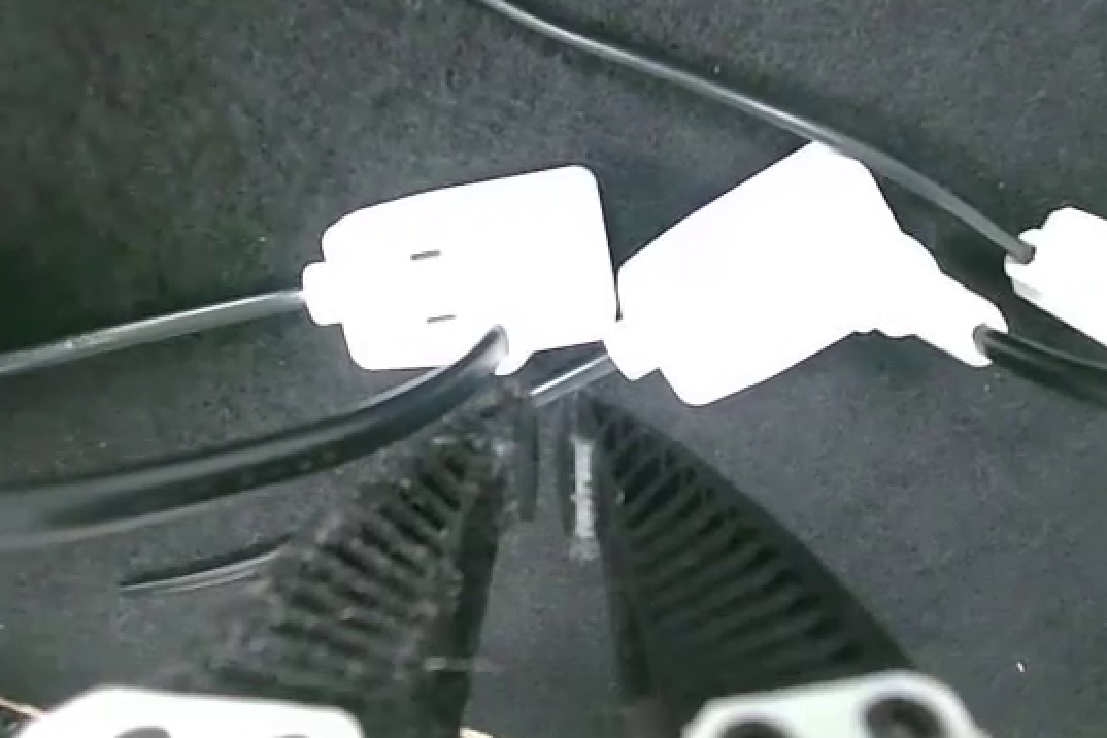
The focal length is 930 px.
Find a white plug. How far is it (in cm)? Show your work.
Pixel: (774, 297)
Edge pixels: (782, 160), (810, 358)
Apparent size = sqrt((810 - 782)**2 + (358 - 160)**2) = 200 px
Real size ~ 3.6 cm
Depth = focal length * real size / apparent size = 930 * 3.6 / 200 = 16.7 cm
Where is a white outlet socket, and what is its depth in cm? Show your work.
Pixel: (466, 293)
Edge pixels: (308, 310), (608, 256)
Apparent size = sqrt((608 - 308)**2 + (310 - 256)**2) = 305 px
Real size ~ 5.6 cm
Depth = focal length * real size / apparent size = 930 * 5.6 / 305 = 17.1 cm
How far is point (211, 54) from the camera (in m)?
0.167
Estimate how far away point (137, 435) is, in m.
0.198
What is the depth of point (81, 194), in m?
0.177
